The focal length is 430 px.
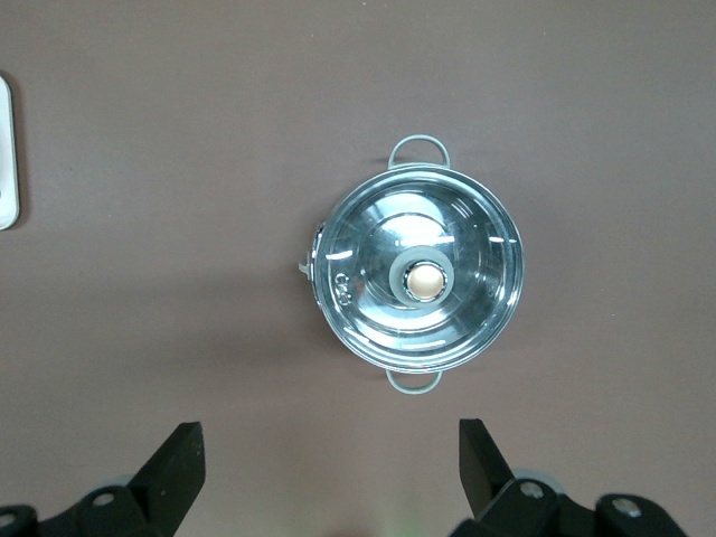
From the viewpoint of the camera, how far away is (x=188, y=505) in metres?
0.136

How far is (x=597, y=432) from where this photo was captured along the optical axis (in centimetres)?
65.8

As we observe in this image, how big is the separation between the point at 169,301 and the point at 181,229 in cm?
10.8

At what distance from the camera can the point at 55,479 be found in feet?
2.197

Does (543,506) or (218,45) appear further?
(218,45)

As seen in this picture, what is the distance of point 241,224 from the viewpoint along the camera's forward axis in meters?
0.619

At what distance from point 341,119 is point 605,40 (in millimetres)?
372

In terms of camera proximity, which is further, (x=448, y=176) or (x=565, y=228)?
(x=565, y=228)

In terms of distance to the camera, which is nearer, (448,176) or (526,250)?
(448,176)

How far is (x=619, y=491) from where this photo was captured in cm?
66.9

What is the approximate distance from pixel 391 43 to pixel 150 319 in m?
0.522

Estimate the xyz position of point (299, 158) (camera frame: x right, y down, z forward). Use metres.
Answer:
(-0.086, -0.156, 0.605)

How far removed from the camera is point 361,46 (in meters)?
0.582

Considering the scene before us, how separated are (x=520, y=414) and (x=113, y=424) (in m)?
0.624

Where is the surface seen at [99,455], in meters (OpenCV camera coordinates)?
(-0.407, 0.289, 0.666)

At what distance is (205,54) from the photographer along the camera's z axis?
584 millimetres

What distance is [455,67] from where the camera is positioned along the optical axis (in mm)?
585

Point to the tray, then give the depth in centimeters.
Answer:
(6,151), 60.3 centimeters
